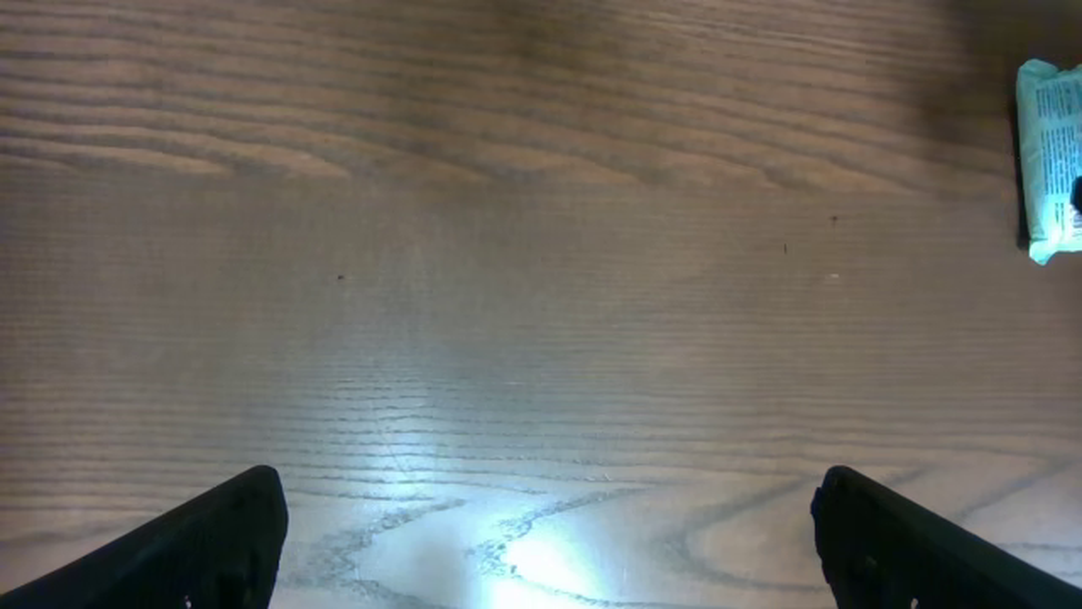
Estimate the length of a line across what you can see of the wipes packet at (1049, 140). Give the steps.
Physical span ≈ 12.3 cm
Edges: (1049, 65), (1049, 257)
Span in the image = 257 - 65 = 192 px
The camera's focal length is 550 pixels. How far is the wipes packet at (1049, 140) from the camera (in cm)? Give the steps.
Distance = focal length * physical span / span in the image = 550 * 12.3 / 192 = 35.2 cm
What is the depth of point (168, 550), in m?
0.07
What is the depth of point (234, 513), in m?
0.08
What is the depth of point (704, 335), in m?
0.33
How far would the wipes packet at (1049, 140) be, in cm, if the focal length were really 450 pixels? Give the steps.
Distance = focal length * physical span / span in the image = 450 * 12.3 / 192 = 28.8 cm
